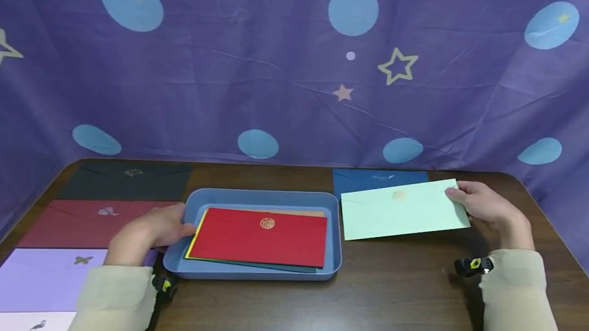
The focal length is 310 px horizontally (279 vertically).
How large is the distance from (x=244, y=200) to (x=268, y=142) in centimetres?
15.4

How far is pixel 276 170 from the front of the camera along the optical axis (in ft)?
2.363

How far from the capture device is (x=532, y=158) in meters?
0.650

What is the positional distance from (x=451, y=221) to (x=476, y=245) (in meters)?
0.088

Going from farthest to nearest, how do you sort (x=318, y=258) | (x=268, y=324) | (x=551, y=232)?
(x=551, y=232)
(x=318, y=258)
(x=268, y=324)

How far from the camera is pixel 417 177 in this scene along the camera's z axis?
701mm

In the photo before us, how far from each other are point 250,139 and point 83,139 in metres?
0.325

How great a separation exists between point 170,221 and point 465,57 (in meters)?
0.542

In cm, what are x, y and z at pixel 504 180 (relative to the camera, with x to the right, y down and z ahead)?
(51.4, 3.8, 71.3)

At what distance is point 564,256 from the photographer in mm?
522

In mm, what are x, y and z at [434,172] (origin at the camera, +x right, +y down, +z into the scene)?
(355, 20, 761)

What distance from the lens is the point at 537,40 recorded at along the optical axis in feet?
1.596

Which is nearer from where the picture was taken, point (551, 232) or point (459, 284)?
point (459, 284)

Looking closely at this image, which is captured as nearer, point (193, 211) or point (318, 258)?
point (318, 258)

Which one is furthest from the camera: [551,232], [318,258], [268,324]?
[551,232]

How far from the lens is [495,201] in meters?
0.457

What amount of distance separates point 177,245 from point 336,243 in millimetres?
260

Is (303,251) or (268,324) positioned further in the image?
(303,251)

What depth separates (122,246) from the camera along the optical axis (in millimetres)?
410

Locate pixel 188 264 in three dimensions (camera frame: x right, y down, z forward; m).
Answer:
(-0.165, 0.173, 0.501)

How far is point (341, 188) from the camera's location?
0.647 meters

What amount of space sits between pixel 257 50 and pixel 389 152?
1.120 feet

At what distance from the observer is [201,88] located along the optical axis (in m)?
0.578
